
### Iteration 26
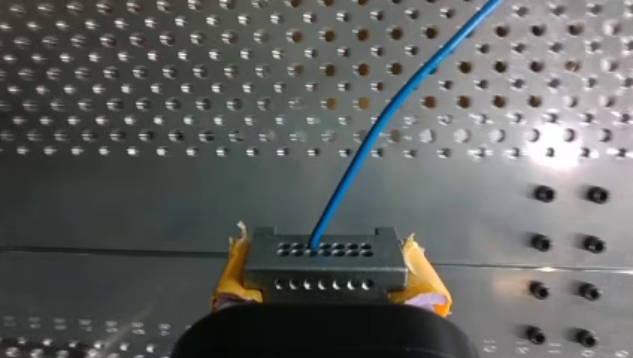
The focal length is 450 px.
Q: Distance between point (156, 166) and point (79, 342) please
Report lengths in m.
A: 0.145
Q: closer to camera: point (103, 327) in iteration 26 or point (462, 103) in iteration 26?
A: point (462, 103) in iteration 26

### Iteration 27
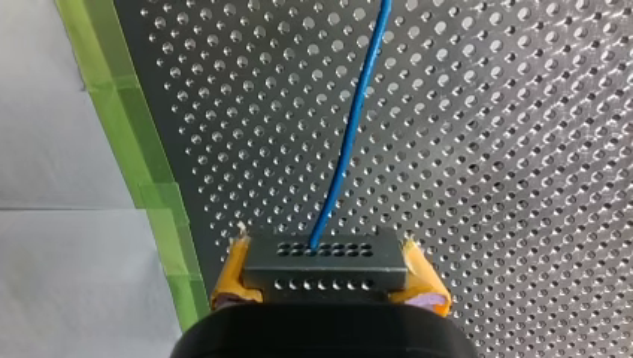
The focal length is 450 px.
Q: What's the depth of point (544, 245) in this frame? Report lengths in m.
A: 0.417

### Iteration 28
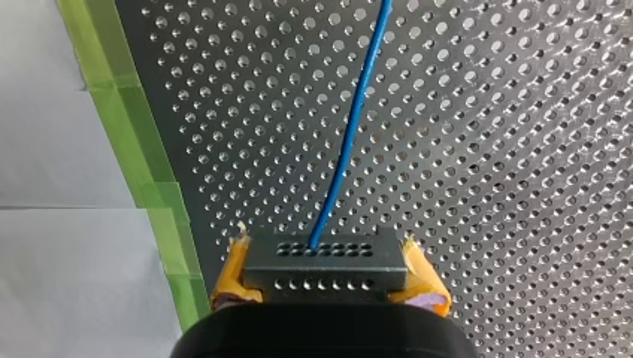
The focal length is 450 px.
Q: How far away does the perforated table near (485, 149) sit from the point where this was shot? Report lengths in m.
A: 0.384
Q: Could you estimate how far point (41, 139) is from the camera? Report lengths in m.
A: 0.432
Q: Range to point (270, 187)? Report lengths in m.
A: 0.423
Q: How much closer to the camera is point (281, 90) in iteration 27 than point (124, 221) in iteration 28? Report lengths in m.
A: 0.082
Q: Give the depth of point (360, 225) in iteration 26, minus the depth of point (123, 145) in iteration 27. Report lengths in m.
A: -0.133

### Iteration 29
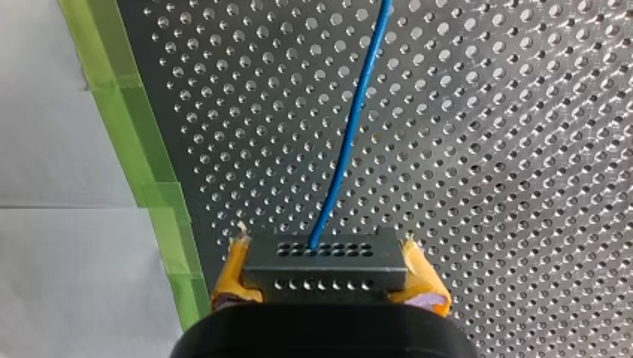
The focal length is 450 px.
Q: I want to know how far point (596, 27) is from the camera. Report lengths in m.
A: 0.333

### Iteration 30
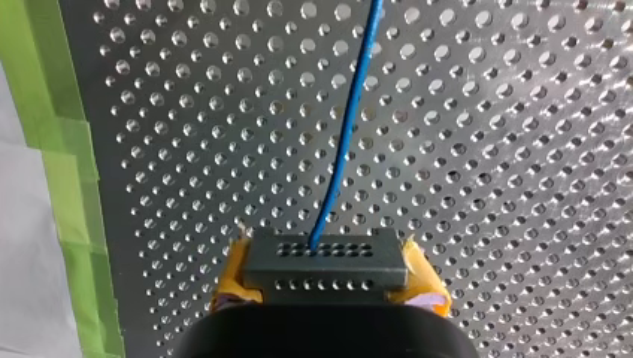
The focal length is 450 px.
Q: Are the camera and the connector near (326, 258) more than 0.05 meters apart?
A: yes
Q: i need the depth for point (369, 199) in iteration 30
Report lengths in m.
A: 0.318
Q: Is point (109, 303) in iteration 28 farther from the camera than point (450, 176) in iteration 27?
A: yes
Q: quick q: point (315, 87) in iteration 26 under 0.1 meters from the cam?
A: no
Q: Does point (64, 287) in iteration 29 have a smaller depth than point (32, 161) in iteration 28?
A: no
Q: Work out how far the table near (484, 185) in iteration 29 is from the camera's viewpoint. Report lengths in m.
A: 0.398
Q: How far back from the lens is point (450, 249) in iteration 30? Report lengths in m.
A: 0.332
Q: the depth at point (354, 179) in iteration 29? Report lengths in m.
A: 0.410
